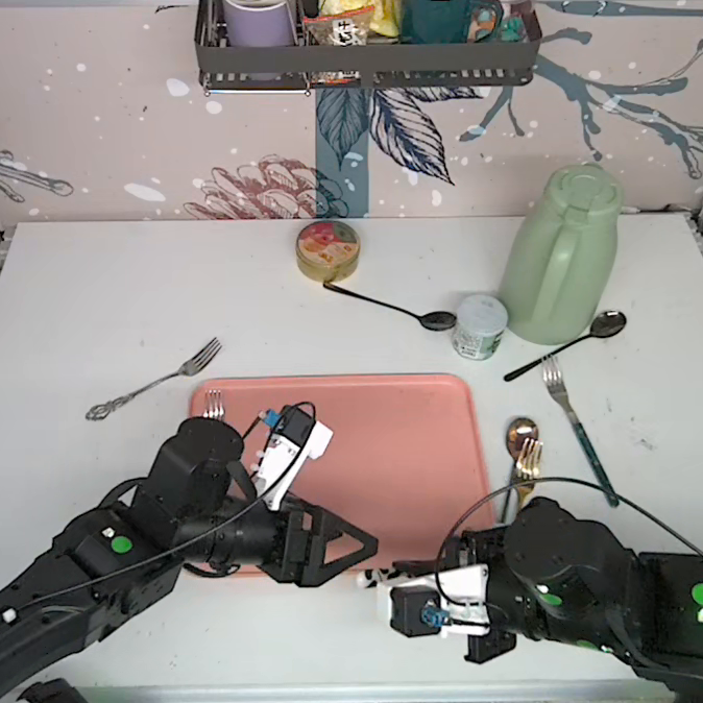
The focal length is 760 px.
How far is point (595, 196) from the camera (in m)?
0.92
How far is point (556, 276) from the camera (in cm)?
92.5
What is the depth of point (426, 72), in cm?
90.7
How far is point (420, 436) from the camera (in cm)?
99.1
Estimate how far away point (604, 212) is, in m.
0.92
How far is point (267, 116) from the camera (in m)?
1.15
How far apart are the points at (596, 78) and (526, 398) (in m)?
0.48
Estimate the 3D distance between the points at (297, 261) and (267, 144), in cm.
18.7
